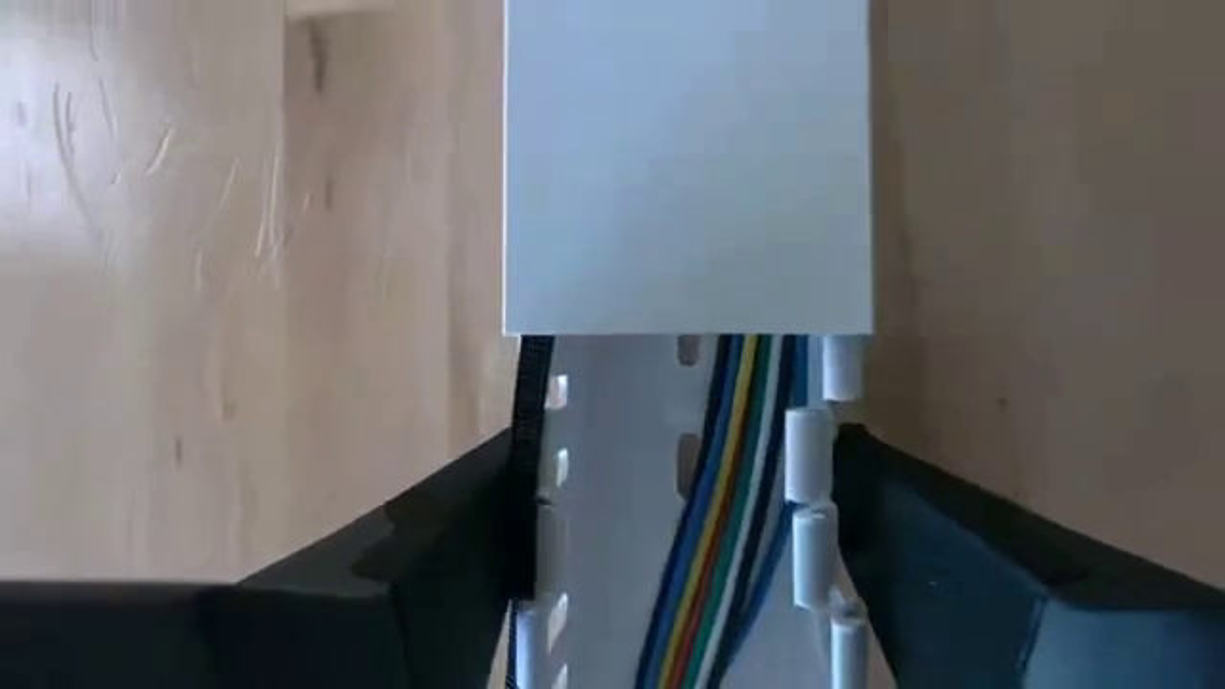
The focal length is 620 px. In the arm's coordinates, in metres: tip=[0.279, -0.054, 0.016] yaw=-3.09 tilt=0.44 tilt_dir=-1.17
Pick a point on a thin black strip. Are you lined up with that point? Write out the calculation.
Thin black strip: at (531, 452)
Where the gripper would land: (684, 444)
Error right in the image ≈ -0.020 m
Error up in the image ≈ 0.002 m
Image right, in the arm's axes = (cos(yaw), sin(yaw)) = (cos(-3.09), sin(-3.09)) = (-0.999, -0.052)
Image up, in the arm's axes = (-sin(yaw), cos(yaw)) = (0.052, -0.999)
Move = error right * image right + error up * image up = -0.020 * (-0.999, -0.052) + 0.002 * (0.052, -0.999) = (0.020, -0.001) m
New position = tip + move = (0.279, -0.054) + (0.020, -0.001) = (0.299, -0.055) m
Distance to move = sqrt(0.020^2 + (-0.001)^2) = 0.02002 m
Lined up (within 0.02 m)? 0.02002 >= 0.02, so no
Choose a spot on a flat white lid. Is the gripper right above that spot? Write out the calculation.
Flat white lid: at (686, 161)
Where the gripper would land: (684, 444)
Error right in the image ≈ 0.004 m
Error up in the image ≈ 0.043 m
Image right, in the arm's axes = (cos(yaw), sin(yaw)) = (cos(-3.09), sin(-3.09)) = (-0.999, -0.052)
Image up, in the arm's axes = (-sin(yaw), cos(yaw)) = (0.052, -0.999)
Move = error right * image right + error up * image up = 0.004 * (-0.999, -0.052) + 0.043 * (0.052, -0.999) = (-0.002, -0.043) m
New position = tip + move = (0.279, -0.054) + (-0.002, -0.043) = (0.277, -0.097) m
Distance to move = sqrt((-0.002)^2 + (-0.043)^2) = 0.043 m
Lined up (within 0.02 m)? 0.043 >= 0.02, so no
